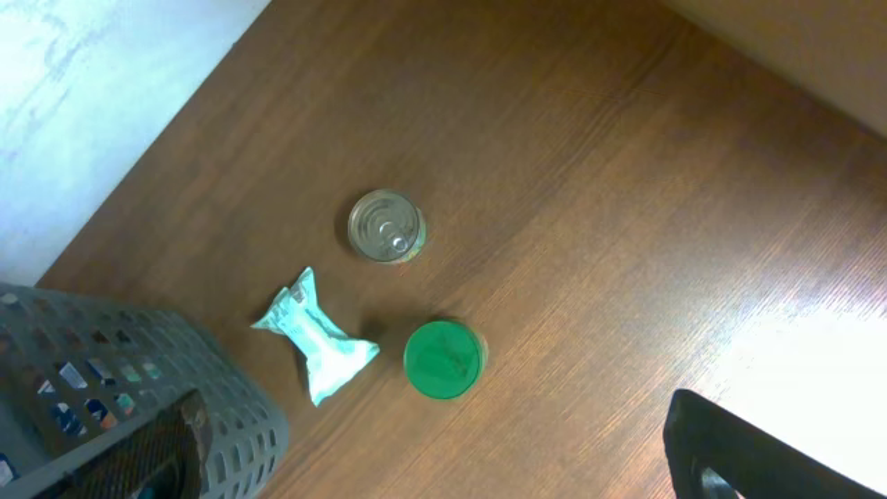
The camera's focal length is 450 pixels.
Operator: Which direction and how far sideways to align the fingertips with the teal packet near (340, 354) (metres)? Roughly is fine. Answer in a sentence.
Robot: The side offset from the fingertips to the teal packet near (340, 354) works out to 0.10m to the left.
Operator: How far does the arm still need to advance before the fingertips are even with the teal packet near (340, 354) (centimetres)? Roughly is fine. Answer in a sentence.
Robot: The fingertips would come level with the teal packet near (340, 354) after a forward move of 29cm.
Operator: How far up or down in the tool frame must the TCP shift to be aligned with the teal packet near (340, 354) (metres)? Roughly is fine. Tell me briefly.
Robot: You'd move 0.21m down.
